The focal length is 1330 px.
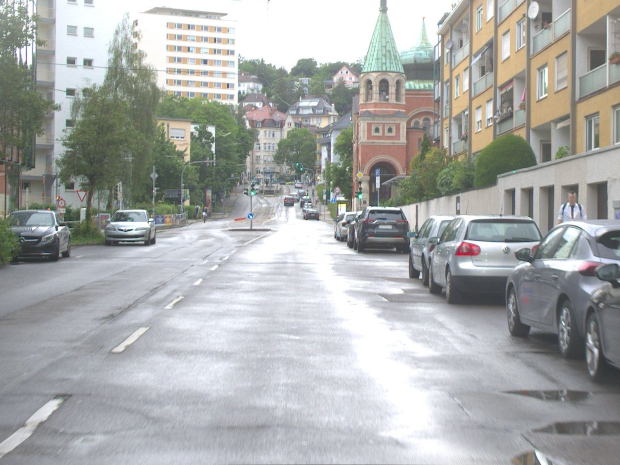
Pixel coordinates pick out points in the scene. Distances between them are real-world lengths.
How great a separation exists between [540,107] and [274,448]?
5124 centimetres

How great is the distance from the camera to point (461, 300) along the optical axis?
832 inches

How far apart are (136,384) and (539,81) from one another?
49.1m

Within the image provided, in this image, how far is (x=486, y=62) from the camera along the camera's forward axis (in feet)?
250

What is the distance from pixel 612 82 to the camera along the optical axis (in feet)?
150

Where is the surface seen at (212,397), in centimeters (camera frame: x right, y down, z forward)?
(-74, 126, 1019)

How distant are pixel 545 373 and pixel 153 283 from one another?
12.2 meters

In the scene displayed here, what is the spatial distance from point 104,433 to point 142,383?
2.09 meters

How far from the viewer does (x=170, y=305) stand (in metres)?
19.0

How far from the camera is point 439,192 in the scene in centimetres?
6959

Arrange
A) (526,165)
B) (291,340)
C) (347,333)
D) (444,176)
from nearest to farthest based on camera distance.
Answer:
1. (291,340)
2. (347,333)
3. (526,165)
4. (444,176)

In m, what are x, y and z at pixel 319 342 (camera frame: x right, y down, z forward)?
(0.10, 1.20, 14.65)

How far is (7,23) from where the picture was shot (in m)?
33.3

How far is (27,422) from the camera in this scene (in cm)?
903

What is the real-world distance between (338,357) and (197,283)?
35.1 feet

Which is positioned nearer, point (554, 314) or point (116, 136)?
point (554, 314)

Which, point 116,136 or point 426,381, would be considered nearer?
point 426,381

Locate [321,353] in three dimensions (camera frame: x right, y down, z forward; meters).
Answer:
(0.11, 1.20, 13.23)

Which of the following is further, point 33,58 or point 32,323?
point 33,58

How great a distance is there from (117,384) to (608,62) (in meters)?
45.3

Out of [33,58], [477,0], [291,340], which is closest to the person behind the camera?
[291,340]

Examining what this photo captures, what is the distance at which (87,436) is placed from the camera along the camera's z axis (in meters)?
8.68

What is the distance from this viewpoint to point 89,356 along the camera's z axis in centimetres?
1254
